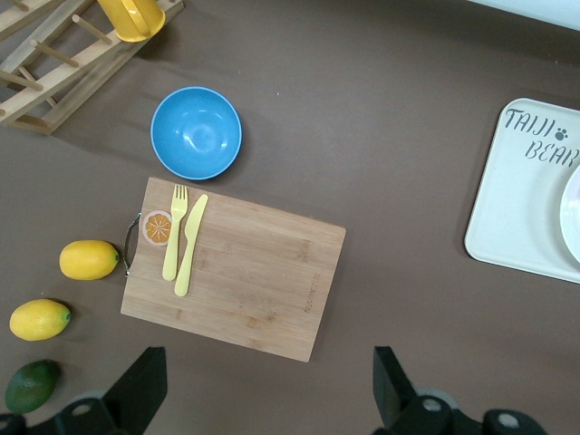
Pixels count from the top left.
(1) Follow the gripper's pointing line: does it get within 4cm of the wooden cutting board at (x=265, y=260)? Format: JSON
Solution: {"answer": false}
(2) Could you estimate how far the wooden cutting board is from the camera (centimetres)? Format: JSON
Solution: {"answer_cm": 57.5}
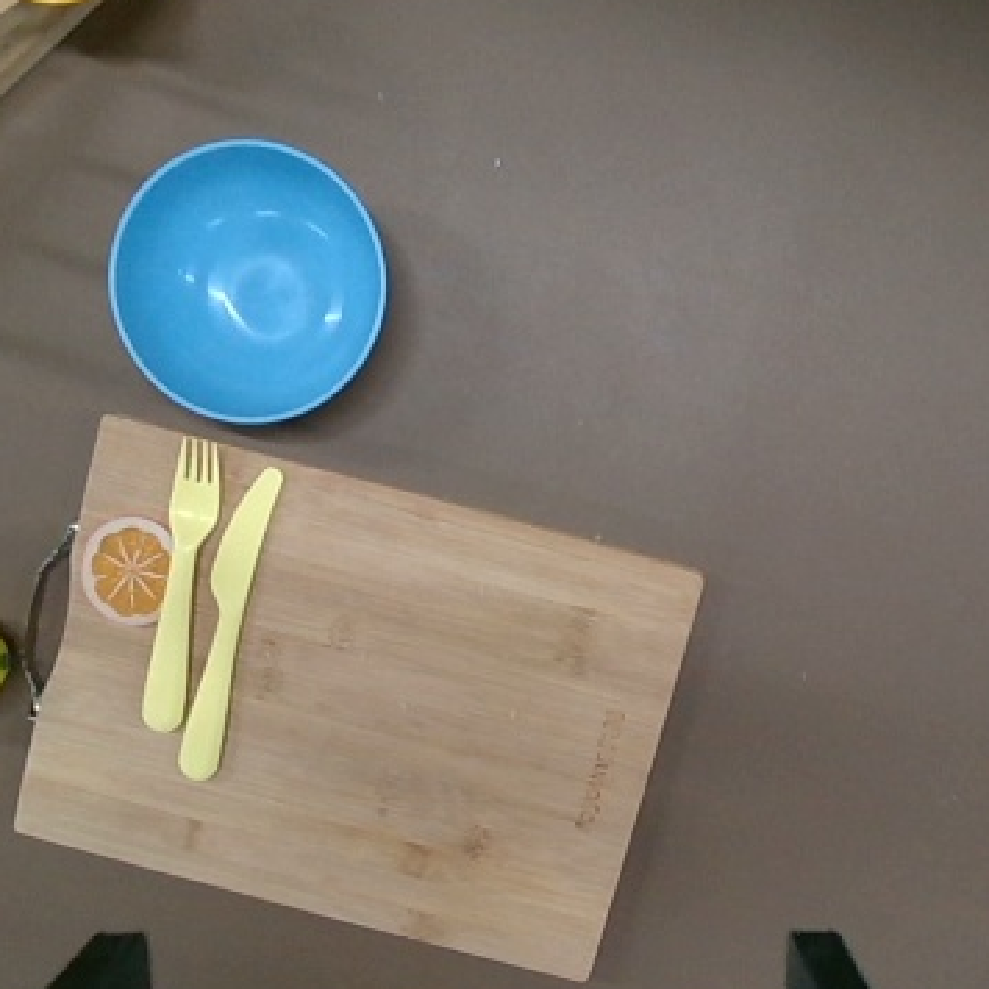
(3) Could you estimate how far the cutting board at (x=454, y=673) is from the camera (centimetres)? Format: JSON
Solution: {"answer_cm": 57.8}
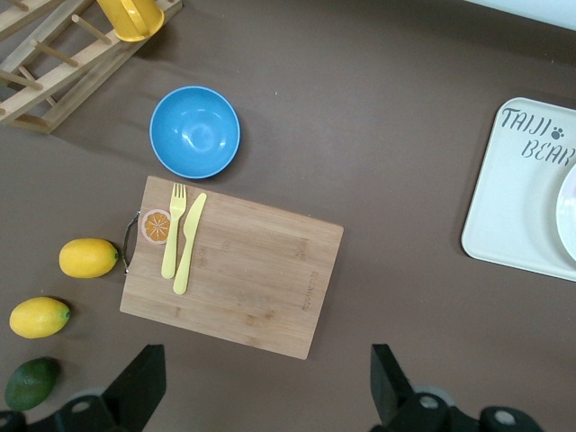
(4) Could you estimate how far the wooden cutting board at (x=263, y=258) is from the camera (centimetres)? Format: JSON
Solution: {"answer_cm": 57.5}
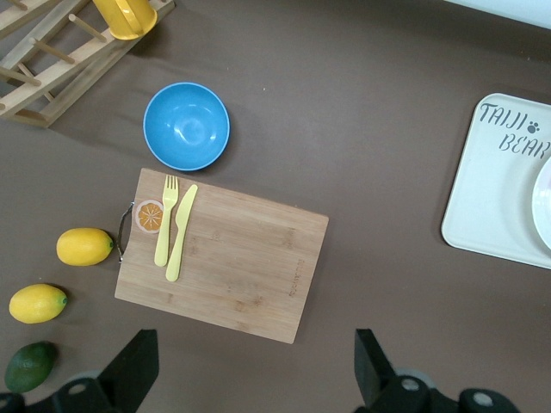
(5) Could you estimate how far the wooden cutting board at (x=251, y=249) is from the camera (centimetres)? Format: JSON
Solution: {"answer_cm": 57.6}
